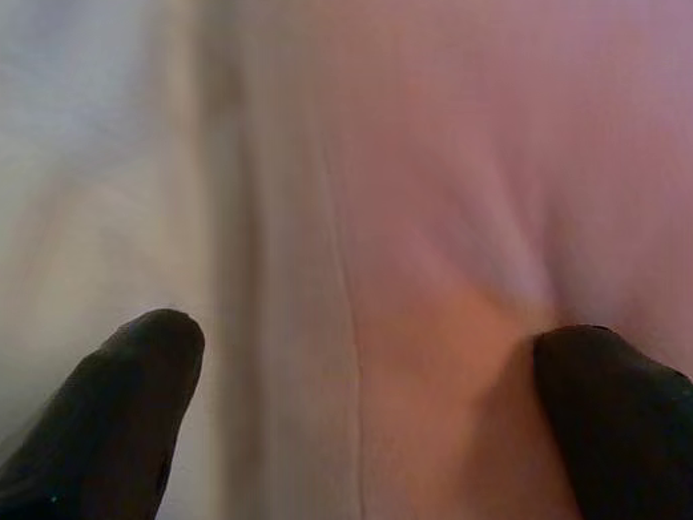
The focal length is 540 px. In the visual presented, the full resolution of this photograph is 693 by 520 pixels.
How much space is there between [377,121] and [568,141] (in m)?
0.04

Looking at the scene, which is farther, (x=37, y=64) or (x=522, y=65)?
(x=37, y=64)

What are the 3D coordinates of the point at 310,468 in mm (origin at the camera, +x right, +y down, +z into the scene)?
(-7, 38, 97)

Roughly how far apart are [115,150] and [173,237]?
0.107 ft

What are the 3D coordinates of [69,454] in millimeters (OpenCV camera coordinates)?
(-31, 22, 58)

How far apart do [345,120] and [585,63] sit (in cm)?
4.9

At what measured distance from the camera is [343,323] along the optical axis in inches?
4.23

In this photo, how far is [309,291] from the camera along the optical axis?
112mm

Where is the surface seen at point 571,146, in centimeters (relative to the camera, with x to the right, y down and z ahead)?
(4.4, -2.2, 10.9)

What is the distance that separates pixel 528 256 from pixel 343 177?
0.04 meters

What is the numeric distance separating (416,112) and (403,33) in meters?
0.02

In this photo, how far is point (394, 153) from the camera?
112 millimetres

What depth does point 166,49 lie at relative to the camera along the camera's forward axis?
7.17 inches

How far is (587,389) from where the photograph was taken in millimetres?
85

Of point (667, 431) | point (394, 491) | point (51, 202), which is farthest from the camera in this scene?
point (51, 202)

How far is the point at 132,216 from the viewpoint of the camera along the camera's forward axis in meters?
0.16

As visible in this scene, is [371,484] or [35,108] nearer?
[371,484]

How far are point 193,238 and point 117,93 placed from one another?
0.05m

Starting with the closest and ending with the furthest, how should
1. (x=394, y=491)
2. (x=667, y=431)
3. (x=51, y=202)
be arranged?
(x=667, y=431)
(x=394, y=491)
(x=51, y=202)

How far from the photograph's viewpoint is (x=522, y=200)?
0.354ft

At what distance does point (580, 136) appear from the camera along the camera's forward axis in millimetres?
109

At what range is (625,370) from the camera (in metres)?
0.08
